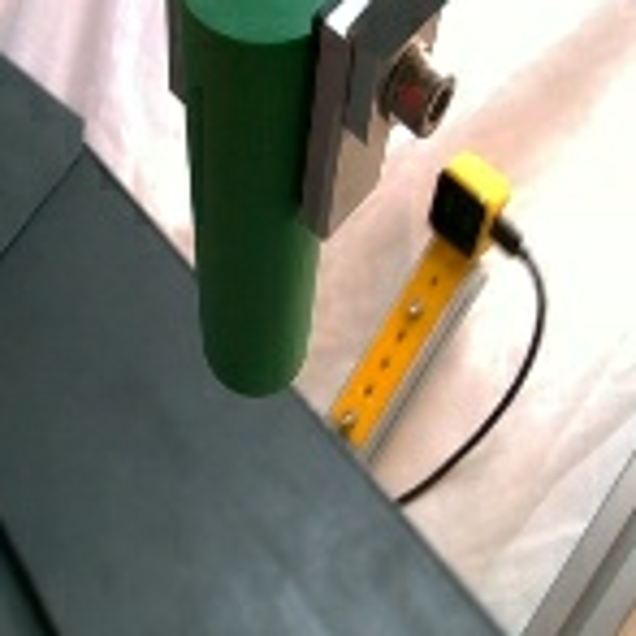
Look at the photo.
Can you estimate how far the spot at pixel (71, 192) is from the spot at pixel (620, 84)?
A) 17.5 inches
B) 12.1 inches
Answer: A)
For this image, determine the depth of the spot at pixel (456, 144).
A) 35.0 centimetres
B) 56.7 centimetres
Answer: B)
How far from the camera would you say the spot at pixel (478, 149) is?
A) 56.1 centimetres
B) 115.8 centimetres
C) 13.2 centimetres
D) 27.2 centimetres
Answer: A)
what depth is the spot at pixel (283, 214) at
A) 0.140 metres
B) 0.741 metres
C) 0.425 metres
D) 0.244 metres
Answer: A)
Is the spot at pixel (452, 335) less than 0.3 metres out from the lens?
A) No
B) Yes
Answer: A)
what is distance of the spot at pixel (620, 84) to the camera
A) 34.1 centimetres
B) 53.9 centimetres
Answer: B)
